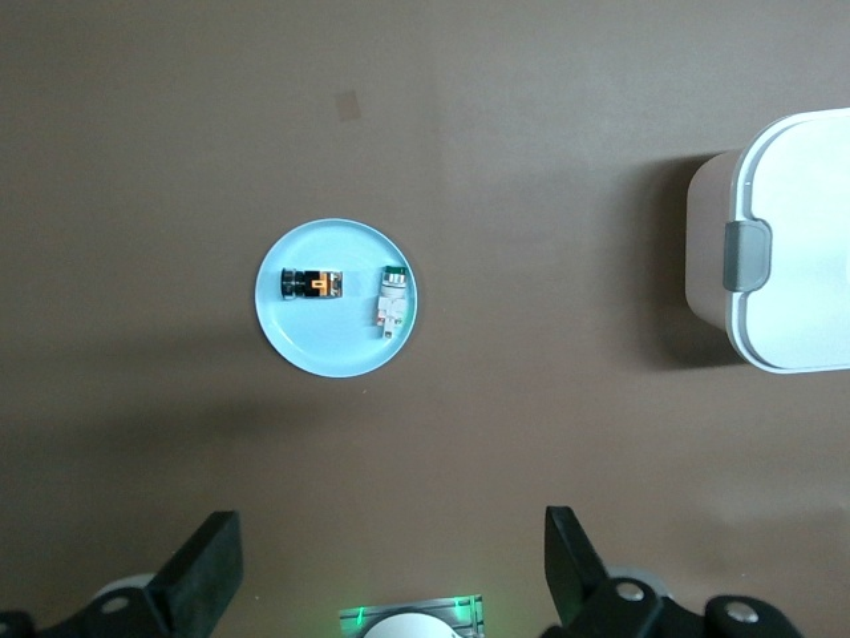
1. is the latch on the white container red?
No, it's grey.
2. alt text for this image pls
Gripper view of small parts on a plate
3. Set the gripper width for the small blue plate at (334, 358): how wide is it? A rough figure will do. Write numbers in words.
nineteen centimetres
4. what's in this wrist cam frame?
A round light blue plate holding two small components sits on a brown surface, with a white lidded container at the right and dark gripper parts along the bottom.
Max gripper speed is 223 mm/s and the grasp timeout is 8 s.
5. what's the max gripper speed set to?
The max gripper speed is 223 mm/s.
